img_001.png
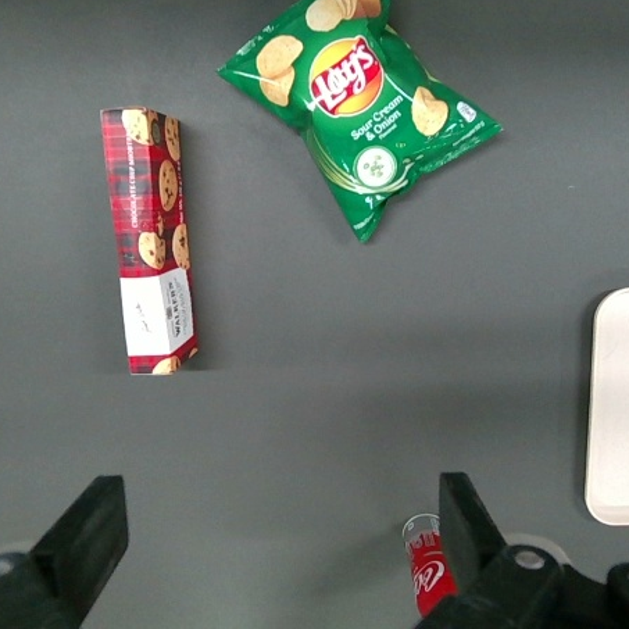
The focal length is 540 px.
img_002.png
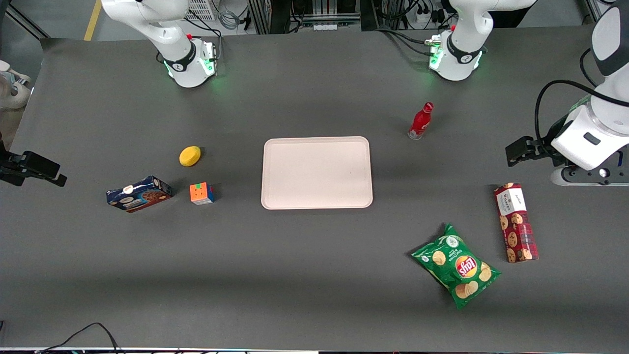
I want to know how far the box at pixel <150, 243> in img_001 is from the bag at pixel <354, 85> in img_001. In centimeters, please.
I'd say 22.0 cm.

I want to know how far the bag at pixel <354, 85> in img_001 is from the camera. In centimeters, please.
The bag at pixel <354, 85> in img_001 sits about 44.8 cm away.

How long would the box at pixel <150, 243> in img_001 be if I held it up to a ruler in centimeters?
Roughly 23.2 cm.

